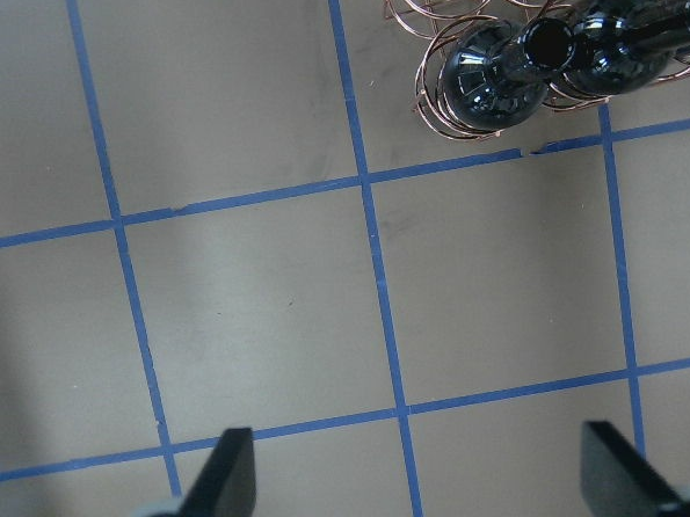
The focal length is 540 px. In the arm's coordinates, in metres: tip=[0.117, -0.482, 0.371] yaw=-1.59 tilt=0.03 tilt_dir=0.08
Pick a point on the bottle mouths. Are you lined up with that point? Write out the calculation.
Bottle mouths: at (549, 44)
Going straight down, the gripper lands at: (388, 273)
Gap right in the image ≈ 0.075 m
Gap up in the image ≈ 0.145 m
Image right, in the arm's axes = (cos(yaw), sin(yaw)) = (cos(-1.59), sin(-1.59)) = (-0.019, -1.000)
Image up, in the arm's axes = (-sin(yaw), cos(yaw)) = (1.000, -0.019)
Move = gap right × image right + gap up × image up = 0.075 × (-0.019, -1.000) + 0.145 × (1.000, -0.019) = (0.144, -0.078) m
Target = tip + move = (0.117, -0.482) + (0.144, -0.078) = (0.261, -0.560) m
Length of the move = √(0.144² + (-0.078)²) = 0.164 m
Lined up (within 0.02 m)? 0.164 ≥ 0.02, so no
